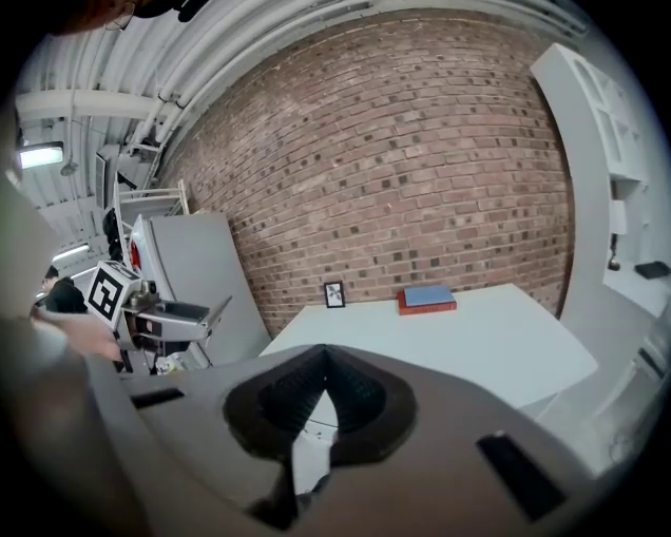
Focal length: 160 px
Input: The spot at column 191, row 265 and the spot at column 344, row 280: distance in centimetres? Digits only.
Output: 84.2
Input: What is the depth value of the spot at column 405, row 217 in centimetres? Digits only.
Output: 69.3
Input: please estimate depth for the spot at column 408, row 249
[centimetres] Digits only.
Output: 73.3
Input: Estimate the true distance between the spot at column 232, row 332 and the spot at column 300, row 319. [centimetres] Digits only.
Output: 45.3
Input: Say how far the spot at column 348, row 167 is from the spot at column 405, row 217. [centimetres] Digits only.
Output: 36.2
